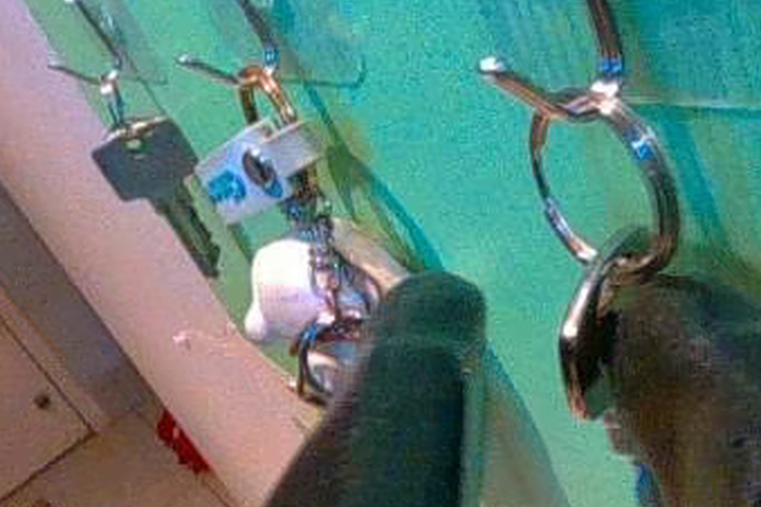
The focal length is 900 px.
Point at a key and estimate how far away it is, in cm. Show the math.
Position in the image: (144, 158)
Endpoints: (124, 124), (217, 270)
Span in pixels = sqrt((217 - 124)**2 + (270 - 124)**2) = 173 px
Actual span ~ 5.4 cm
Depth = focal length * actual span / span in pixels = 900 * 5.4 / 173 = 28.1 cm
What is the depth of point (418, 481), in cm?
6.7
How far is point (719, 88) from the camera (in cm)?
9.6
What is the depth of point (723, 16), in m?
0.09
